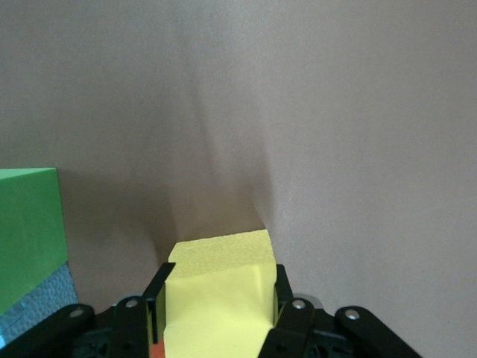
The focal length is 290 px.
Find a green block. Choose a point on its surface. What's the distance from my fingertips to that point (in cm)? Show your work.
Where the fingertips would meet: pixel (222, 291), depth ≈ 16.4 cm
Green block: pixel (32, 229), depth ≈ 15.0 cm
Ahead = object depth − fingertip depth = 15.0 − 16.4 = -1.4 cm
Right of the fingertips ≈ -9.9 cm
Down from the fingertips ≈ -3.7 cm
Distance = √(ahead² + right² + down²) = √((-1.4)² + (-9.9)² + (-3.7)²) = 10.7 cm
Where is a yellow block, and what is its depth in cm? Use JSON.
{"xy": [220, 281], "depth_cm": 13.9}
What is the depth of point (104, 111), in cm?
17.2
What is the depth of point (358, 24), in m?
0.176
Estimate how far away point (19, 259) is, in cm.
13.9
